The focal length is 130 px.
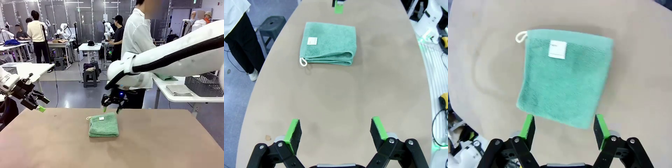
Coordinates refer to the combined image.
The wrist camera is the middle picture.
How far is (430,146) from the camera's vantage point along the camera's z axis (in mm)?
293

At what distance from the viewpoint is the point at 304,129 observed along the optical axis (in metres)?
0.314

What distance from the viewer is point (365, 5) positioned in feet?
1.855

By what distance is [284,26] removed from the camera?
1.559 ft

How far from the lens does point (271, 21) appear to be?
45.83 inches

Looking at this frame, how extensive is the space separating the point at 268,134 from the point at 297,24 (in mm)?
435

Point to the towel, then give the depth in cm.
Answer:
(329, 43), 40.6 cm

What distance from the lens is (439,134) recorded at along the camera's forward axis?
438 mm

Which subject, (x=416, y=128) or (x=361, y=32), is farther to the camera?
(x=361, y=32)

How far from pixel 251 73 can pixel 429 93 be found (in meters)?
1.569

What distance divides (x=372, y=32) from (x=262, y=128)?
51.8 centimetres

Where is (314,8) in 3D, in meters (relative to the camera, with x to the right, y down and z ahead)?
(-0.102, -0.377, 0.531)

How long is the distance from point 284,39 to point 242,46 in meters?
0.670

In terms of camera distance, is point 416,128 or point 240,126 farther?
point 240,126

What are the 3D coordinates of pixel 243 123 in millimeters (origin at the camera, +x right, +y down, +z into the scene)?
(-282, 114, 304)

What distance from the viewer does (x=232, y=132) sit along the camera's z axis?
41.40 inches

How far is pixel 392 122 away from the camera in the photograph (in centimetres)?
33.0
